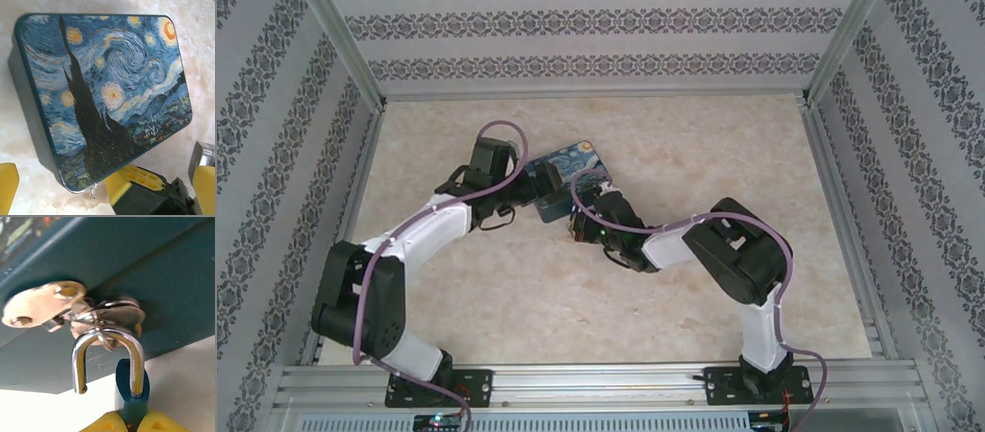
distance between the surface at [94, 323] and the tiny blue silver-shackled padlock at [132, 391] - 2.6cm
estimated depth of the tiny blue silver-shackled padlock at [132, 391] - 8.3cm
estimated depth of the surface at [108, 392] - 12.7cm
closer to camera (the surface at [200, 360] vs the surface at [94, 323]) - the surface at [94, 323]
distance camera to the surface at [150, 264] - 6.1cm
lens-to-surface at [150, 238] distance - 5.0cm
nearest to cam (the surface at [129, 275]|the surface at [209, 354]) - the surface at [129, 275]
